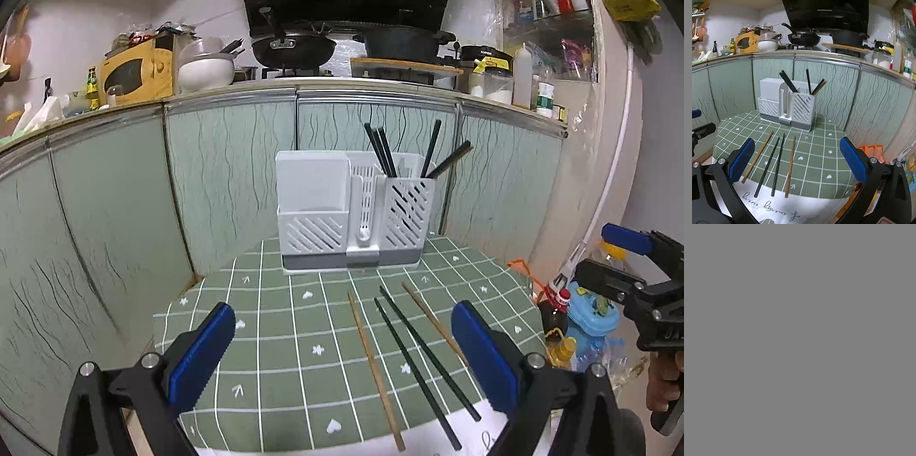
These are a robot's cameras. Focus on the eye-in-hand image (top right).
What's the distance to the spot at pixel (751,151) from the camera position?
Approx. 9.5 cm.

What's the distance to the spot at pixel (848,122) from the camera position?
Approx. 70.6 cm.

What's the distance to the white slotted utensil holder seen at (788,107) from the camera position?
Approx. 41.2 cm.

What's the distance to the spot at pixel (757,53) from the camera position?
Approx. 77.2 cm.

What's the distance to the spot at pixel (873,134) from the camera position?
Approx. 65.3 cm.

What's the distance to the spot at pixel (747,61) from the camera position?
Approx. 78.7 cm.

